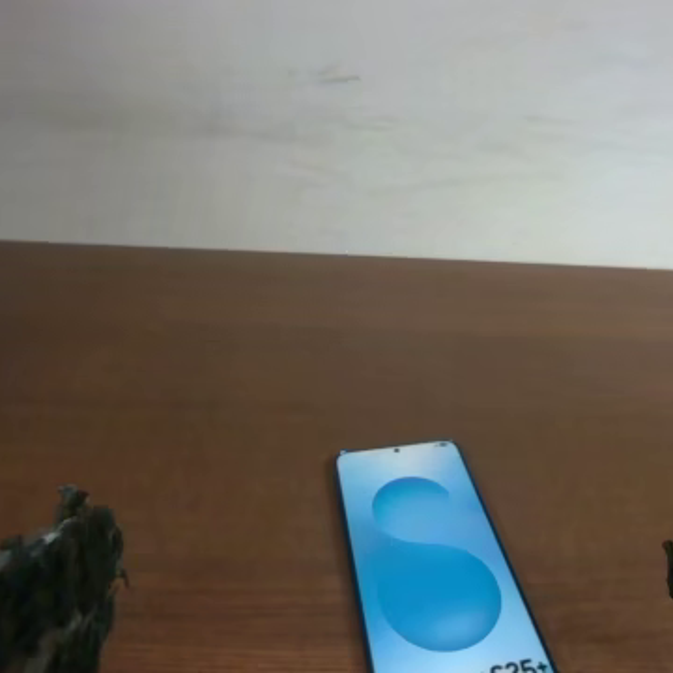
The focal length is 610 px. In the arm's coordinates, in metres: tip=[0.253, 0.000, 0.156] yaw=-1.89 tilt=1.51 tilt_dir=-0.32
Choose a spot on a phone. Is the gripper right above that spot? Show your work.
Phone: pixel (447, 617)
Where the gripper would land: below the image
Gap right in the image ~ 0.024 m
Gap up in the image ~ 0.105 m
Image right, in the arm's axes = (cos(yaw), sin(yaw)) = (cos(-1.89), sin(-1.89)) = (-0.314, -0.949)
Image up, in the arm's axes = (-sin(yaw), cos(yaw)) = (0.949, -0.314)
Move = gap right * image right + gap up * image up = 0.024 * (-0.314, -0.949) + 0.105 * (0.949, -0.314) = (0.092, -0.056) m
Goal = tip + move = (0.253, 0.000) + (0.092, -0.056) = (0.345, -0.056) m
Distance to move = sqrt(0.092**2 + (-0.056)**2) = 0.108 m
Lined up (within 0.02 m)? 0.108 >= 0.02, so no
